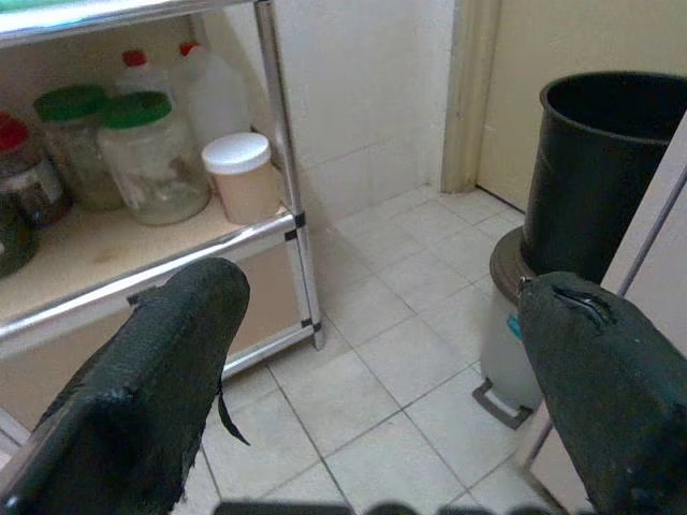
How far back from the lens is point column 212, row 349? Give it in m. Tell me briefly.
The camera sees point column 212, row 349 at a depth of 0.082 m.
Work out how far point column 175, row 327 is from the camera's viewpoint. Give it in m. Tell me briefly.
The camera is separated from point column 175, row 327 by 0.068 m.
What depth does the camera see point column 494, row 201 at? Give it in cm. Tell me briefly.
Measured from the camera, point column 494, row 201 is 134.9 cm away.
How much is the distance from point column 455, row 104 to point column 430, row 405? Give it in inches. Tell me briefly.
distance from point column 455, row 104 to point column 430, row 405 is roughly 32.5 in
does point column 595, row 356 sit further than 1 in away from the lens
yep
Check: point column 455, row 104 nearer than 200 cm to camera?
yep
